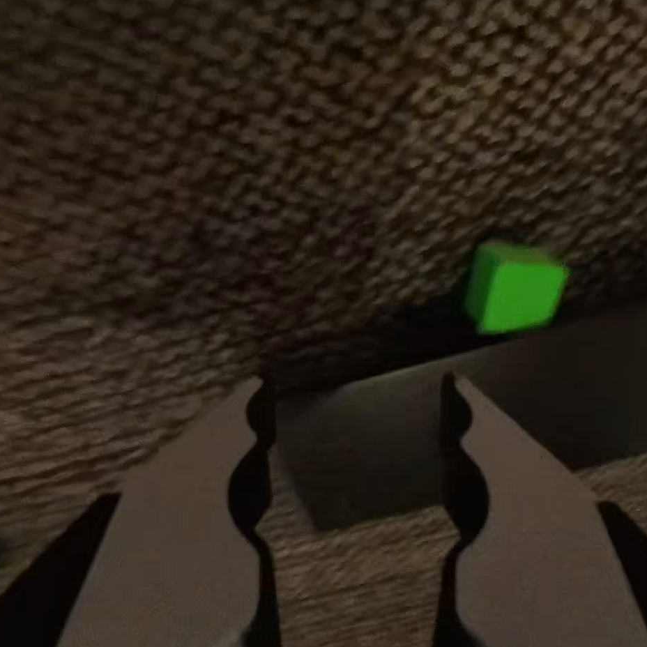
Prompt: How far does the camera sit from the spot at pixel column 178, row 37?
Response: Roughly 0.192 m

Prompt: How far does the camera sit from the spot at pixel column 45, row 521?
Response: Roughly 0.272 m

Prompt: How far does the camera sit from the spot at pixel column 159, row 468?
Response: Roughly 0.097 m

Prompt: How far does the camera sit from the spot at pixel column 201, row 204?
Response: Roughly 0.212 m

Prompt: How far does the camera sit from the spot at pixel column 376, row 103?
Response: Roughly 0.201 m

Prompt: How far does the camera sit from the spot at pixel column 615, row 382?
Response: Roughly 0.216 m

